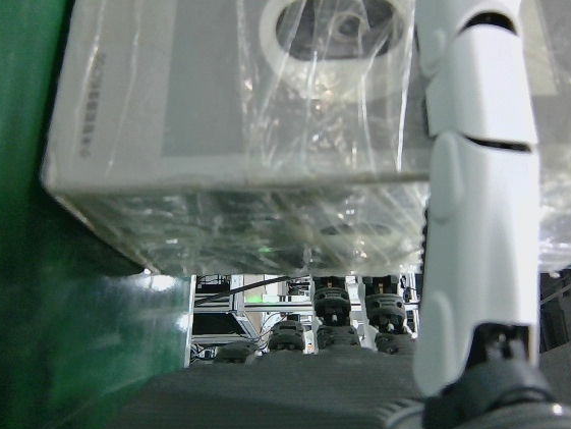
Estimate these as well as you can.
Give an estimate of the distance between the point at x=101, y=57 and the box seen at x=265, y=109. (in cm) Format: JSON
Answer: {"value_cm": 3.4}
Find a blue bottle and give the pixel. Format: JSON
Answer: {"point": null}
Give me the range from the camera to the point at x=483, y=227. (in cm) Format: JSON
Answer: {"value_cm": 6.9}
